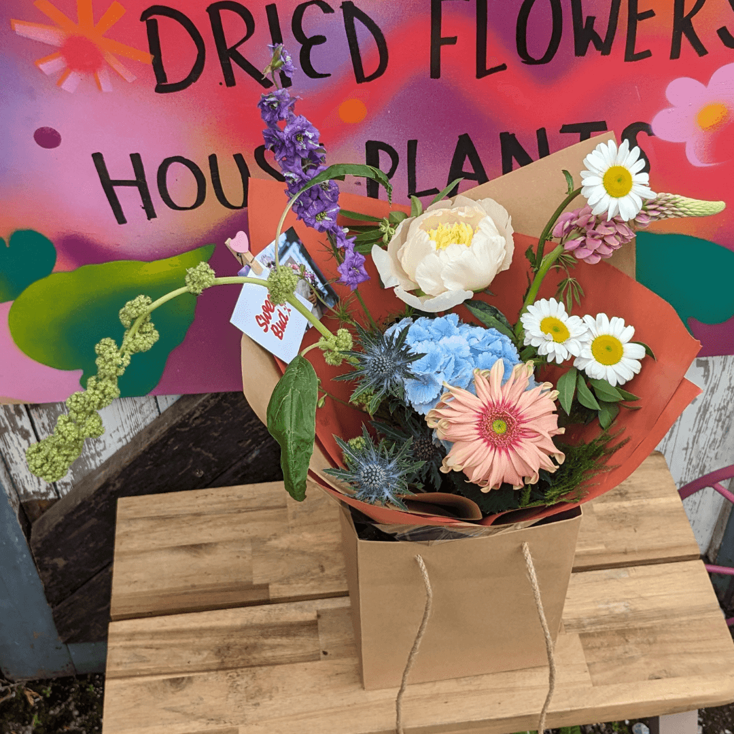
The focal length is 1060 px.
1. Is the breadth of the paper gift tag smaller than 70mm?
yes
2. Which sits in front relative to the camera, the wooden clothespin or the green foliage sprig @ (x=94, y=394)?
the green foliage sprig
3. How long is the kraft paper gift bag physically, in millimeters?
about 187mm
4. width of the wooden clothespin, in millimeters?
about 13mm
